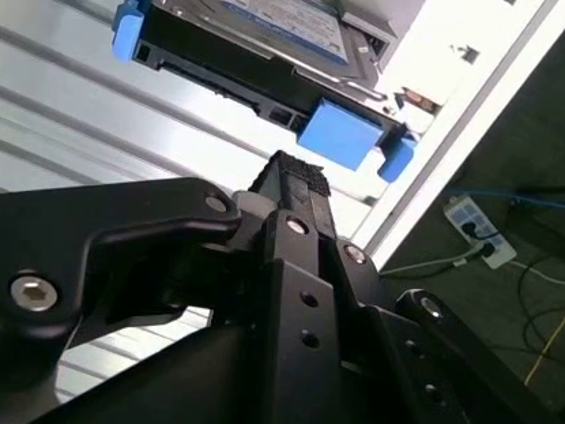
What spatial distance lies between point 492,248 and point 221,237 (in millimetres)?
1391

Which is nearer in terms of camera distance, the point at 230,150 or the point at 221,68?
the point at 221,68

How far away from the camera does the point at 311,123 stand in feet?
0.649

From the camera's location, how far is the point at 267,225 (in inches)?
4.88

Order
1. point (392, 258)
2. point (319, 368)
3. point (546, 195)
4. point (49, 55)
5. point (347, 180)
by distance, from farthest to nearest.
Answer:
1. point (392, 258)
2. point (546, 195)
3. point (347, 180)
4. point (49, 55)
5. point (319, 368)

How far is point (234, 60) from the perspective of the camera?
0.623ft

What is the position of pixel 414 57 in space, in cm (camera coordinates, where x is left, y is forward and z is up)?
(-8.3, 34.4, 9.7)

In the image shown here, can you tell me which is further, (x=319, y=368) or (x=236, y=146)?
(x=236, y=146)

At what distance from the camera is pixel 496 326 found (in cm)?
155.5

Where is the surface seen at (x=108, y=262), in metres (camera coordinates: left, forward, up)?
(0.030, 0.093, -0.009)

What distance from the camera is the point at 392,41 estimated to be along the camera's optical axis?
0.298m

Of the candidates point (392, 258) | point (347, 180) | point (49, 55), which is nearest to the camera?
point (49, 55)

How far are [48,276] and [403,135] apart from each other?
0.153 metres

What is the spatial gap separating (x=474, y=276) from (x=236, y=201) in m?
1.436

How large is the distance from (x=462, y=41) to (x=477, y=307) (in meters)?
1.307

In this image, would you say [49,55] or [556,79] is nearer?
[49,55]

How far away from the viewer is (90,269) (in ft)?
0.284

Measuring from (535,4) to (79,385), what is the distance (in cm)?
48.2

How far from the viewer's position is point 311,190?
159mm

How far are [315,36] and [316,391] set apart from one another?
0.633ft

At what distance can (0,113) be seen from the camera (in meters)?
0.362

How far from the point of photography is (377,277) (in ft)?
0.424

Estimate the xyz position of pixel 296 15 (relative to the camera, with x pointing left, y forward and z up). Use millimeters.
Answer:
(-6, 253, 92)
